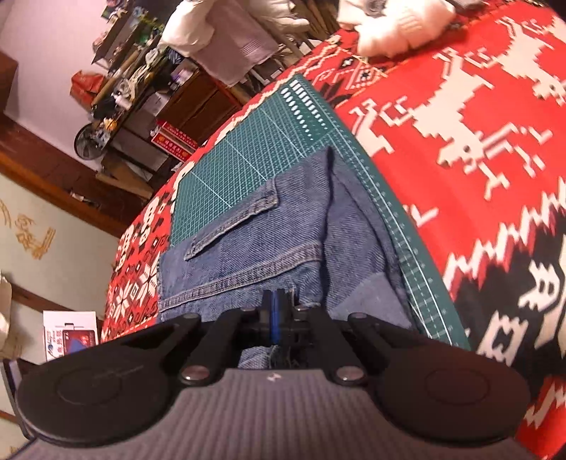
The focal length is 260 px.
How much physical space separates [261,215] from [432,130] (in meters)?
0.146

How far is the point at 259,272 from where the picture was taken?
177 mm

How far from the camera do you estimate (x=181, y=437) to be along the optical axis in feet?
0.108

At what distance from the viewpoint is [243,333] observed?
0.287 ft

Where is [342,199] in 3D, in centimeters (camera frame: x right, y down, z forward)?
(4.7, -2.3, 17.4)

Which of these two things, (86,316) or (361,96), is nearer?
(361,96)

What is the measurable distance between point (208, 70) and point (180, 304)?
100.2cm

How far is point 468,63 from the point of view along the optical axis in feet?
0.480

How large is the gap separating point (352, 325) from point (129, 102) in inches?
79.40

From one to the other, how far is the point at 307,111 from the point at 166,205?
1.052 feet

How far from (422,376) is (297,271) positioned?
114 millimetres

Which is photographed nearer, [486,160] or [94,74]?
[486,160]

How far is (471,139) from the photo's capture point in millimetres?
132

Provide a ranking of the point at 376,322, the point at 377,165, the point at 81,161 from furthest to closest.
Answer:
the point at 81,161
the point at 377,165
the point at 376,322

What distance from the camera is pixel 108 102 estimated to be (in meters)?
1.521

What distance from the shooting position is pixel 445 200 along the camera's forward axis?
0.440ft

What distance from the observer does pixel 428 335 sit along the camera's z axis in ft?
0.361

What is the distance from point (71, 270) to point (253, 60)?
1.534 metres

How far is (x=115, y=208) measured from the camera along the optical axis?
216.4cm

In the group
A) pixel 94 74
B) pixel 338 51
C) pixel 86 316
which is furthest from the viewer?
pixel 94 74

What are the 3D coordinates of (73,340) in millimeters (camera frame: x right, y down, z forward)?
(-1023, 552, 977)

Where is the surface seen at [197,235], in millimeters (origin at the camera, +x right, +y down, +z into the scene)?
(-77, 2, 260)

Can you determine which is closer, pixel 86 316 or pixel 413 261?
pixel 413 261
